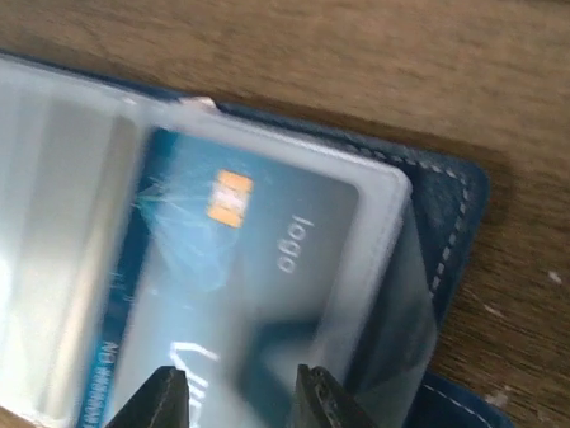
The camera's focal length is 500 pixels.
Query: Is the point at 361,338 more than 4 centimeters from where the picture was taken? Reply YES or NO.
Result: YES
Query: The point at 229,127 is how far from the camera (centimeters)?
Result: 10.8
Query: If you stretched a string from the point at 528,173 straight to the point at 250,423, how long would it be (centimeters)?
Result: 7.4
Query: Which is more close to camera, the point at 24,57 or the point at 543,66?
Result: point at 543,66
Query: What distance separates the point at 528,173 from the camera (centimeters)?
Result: 9.7
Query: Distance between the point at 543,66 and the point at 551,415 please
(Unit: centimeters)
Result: 6.4
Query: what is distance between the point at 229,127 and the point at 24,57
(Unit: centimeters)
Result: 9.1
